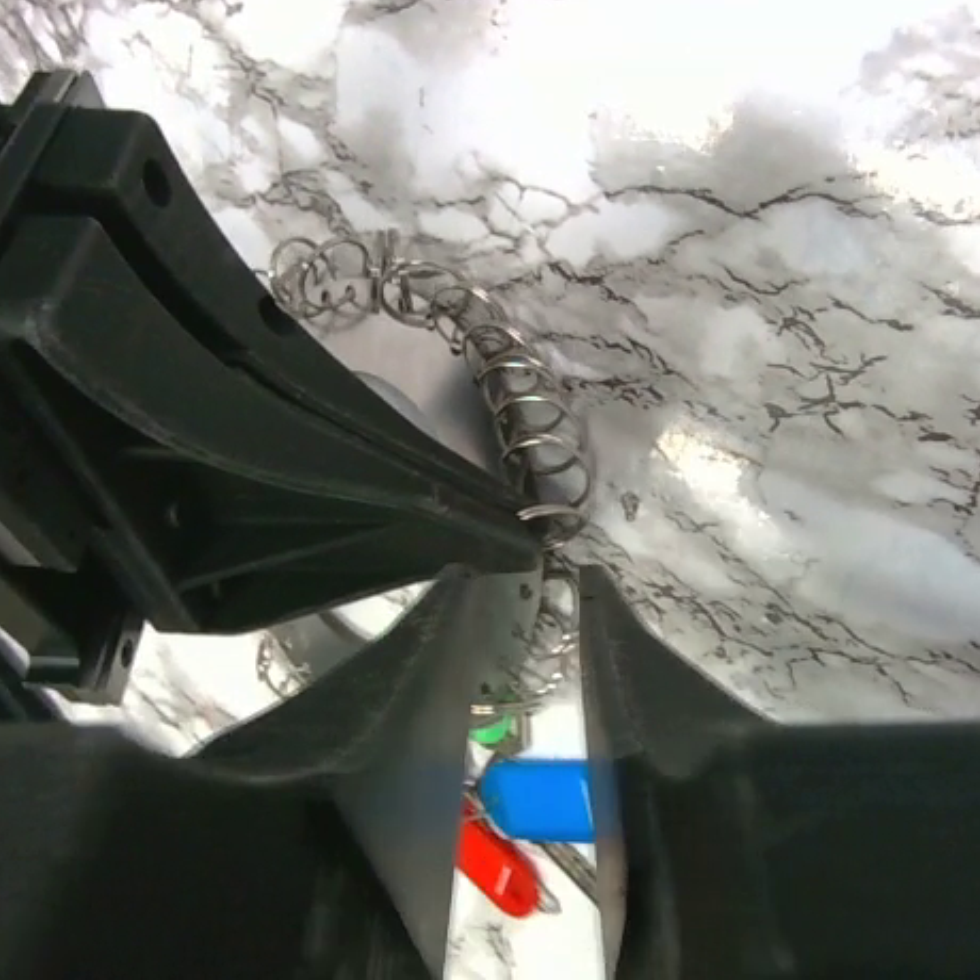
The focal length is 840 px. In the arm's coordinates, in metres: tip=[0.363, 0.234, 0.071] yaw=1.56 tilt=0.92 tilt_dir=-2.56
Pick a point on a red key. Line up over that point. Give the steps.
Red key: pixel (495, 863)
Spot straight below the gripper: (675, 528)
Gap right in the image: about -0.058 m
Gap up in the image: about -0.107 m
Image right, in the arm's axes = (cos(yaw), sin(yaw)) = (cos(1.56), sin(1.56)) = (0.011, 1.000)
Image up, in the arm's axes = (-sin(yaw), cos(yaw)) = (-1.000, 0.011)
Move = gap right * image right + gap up * image up = -0.058 * (0.011, 1.000) + (-0.107) * (-1.000, 0.011) = (0.106, -0.059) m
New position = tip + move = (0.363, 0.234) + (0.106, -0.059) = (0.469, 0.175) m
Distance to move = sqrt(0.106^2 + (-0.059)^2) = 0.121 m
Lined up to begin with (within 0.02 m)? 0.121 >= 0.02, so no
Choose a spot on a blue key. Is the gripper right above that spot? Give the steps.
Blue key: pixel (537, 799)
Spot straight below the gripper: (675, 528)
Gap right in the image: about -0.040 m
Gap up in the image: about -0.079 m
Image right, in the arm's axes = (cos(yaw), sin(yaw)) = (cos(1.56), sin(1.56)) = (0.011, 1.000)
Image up, in the arm's axes = (-sin(yaw), cos(yaw)) = (-1.000, 0.011)
Move = gap right * image right + gap up * image up = -0.040 * (0.011, 1.000) + (-0.079) * (-1.000, 0.011) = (0.079, -0.041) m
New position = tip + move = (0.363, 0.234) + (0.079, -0.041) = (0.442, 0.193) m
Distance to move = sqrt(0.079^2 + (-0.041)^2) = 0.089 m
Lined up (within 0.02 m)? 0.089 >= 0.02, so no
